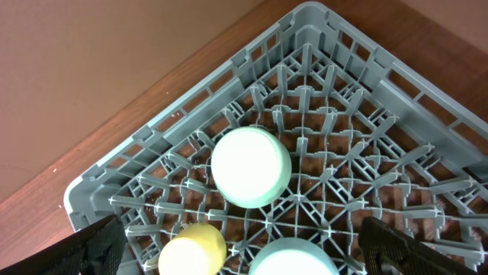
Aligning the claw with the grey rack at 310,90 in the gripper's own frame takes 0.112 m right and 0.030 m down.
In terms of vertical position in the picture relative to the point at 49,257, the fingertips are further up.
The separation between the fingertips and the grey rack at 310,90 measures 0.355 m.
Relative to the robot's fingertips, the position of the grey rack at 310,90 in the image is higher.
